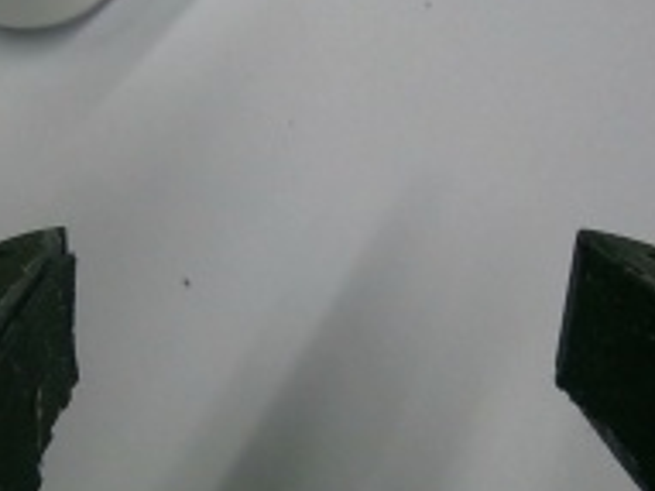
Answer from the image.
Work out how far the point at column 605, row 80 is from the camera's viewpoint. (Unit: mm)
The depth is 199 mm.

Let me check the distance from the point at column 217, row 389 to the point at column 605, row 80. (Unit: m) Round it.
About 0.13 m apart.

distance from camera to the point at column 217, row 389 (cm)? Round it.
It's 15 cm away.

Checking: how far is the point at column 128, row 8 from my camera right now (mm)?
184 mm or so.

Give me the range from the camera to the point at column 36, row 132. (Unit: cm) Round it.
It's 16 cm away.

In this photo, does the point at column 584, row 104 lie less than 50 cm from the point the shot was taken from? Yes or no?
yes

